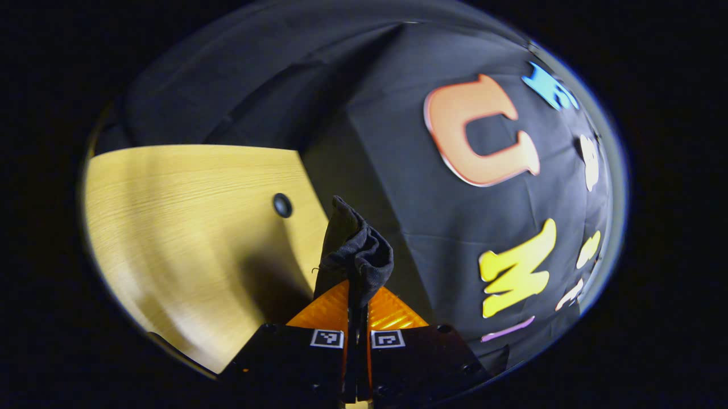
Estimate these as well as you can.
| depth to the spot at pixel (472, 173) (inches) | 13.7 |
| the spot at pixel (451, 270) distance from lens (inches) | 15.6 |
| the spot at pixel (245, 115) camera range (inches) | 15.9 |
